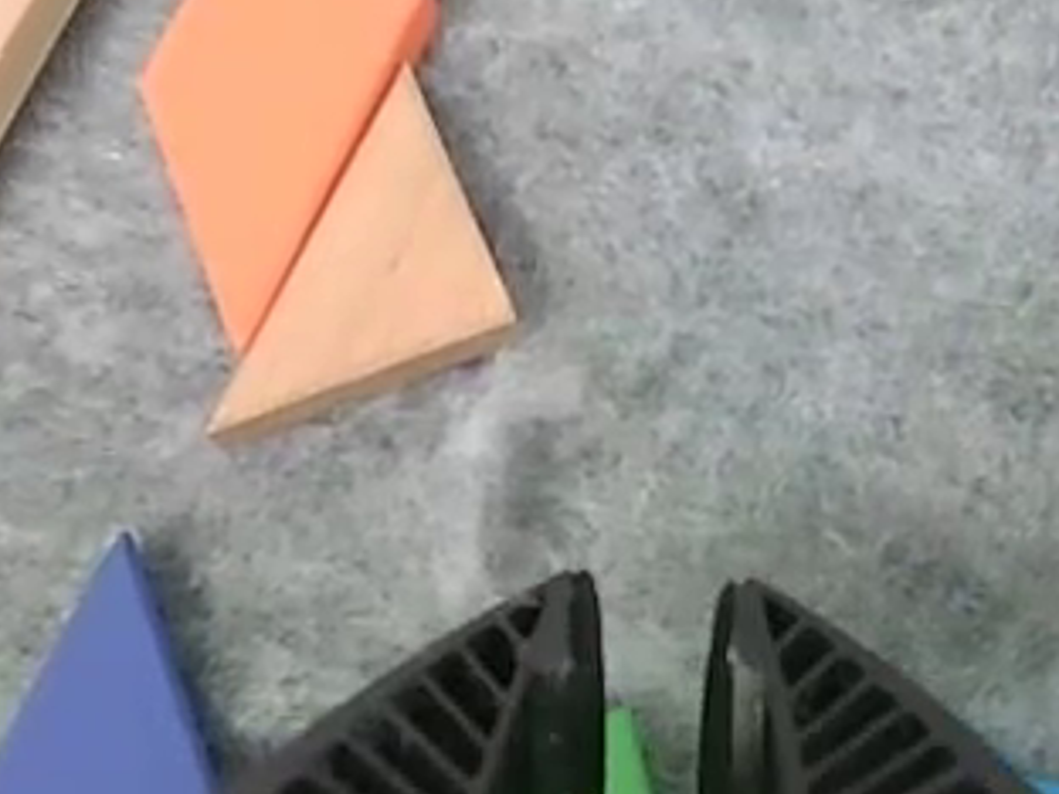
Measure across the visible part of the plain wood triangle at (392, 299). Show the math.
Real span ≈ 2.4 cm
Edge pixels: (303, 249), (487, 352)
Apparent span = sqrt((487 - 303)^2 + (352 - 249)^2) = 211 px
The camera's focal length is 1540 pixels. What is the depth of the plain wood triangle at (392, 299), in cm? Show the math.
Depth = focal length * real span / apparent span = 1540 * 2.4 / 211 = 17.5 cm
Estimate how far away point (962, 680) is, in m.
0.174
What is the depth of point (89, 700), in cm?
16.0
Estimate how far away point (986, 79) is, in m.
0.194
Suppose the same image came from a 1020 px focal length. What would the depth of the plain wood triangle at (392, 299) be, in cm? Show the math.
Depth = focal length * real span / apparent span = 1020 * 2.4 / 211 = 11.6 cm
